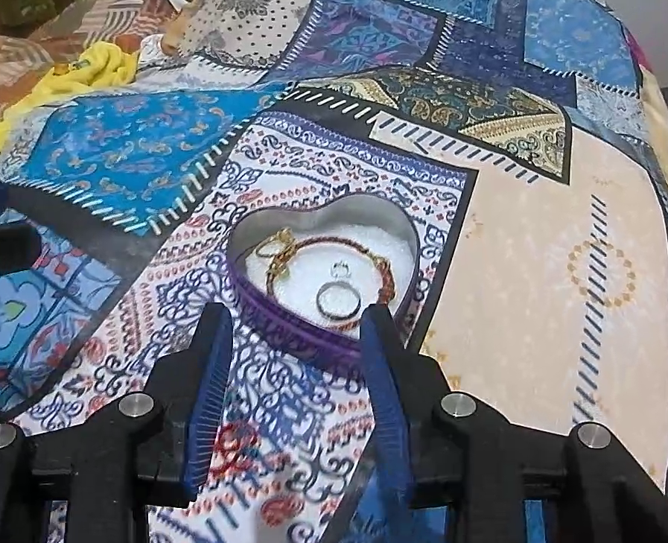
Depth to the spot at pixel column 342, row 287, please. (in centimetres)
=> The camera is separated from the spot at pixel column 342, row 287 by 22.9 centimeters.
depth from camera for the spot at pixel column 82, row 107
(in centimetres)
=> The distance from the camera to the spot at pixel column 82, row 107 is 36.0 centimeters.
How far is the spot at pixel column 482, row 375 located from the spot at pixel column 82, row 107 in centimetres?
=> A straight line from the spot at pixel column 482, row 375 to the spot at pixel column 82, row 107 would be 39.2 centimeters long.
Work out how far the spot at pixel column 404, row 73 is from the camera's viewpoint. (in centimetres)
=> From the lens, the spot at pixel column 404, row 73 is about 37.3 centimeters away.
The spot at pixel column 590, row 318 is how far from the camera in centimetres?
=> Along the camera's viewing axis, the spot at pixel column 590, row 318 is 25.0 centimeters out.
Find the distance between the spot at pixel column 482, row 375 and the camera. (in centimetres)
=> Along the camera's viewing axis, the spot at pixel column 482, row 375 is 22.3 centimeters out.
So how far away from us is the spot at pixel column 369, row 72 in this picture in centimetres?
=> The camera sees the spot at pixel column 369, row 72 at a depth of 37.8 centimeters.
